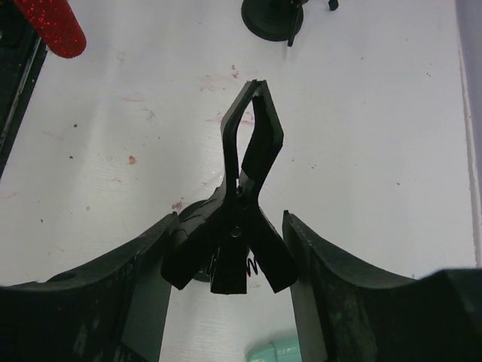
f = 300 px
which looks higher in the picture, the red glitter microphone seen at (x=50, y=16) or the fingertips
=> In the picture, the red glitter microphone seen at (x=50, y=16) appears higher than the fingertips.
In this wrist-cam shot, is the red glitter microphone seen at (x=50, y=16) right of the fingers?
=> No.
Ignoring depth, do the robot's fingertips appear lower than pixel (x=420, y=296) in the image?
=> No.
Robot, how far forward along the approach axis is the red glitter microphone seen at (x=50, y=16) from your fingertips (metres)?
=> 0.196 m.
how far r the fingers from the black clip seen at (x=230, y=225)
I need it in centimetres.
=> The fingertips are 3.7 cm from the black clip seen at (x=230, y=225).
